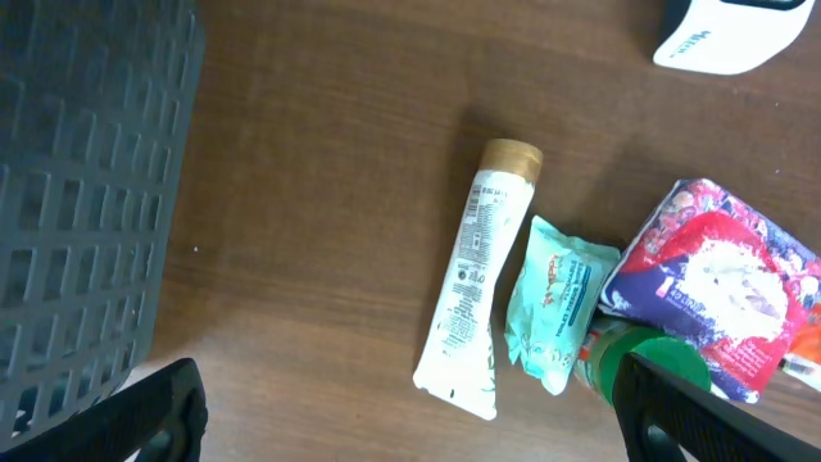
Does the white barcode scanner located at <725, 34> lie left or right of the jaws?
right
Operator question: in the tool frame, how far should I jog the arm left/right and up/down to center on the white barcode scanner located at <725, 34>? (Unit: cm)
24.4 cm to the right; 7.0 cm up
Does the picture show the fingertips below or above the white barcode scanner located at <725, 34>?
below
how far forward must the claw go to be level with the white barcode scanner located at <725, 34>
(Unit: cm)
28.5 cm
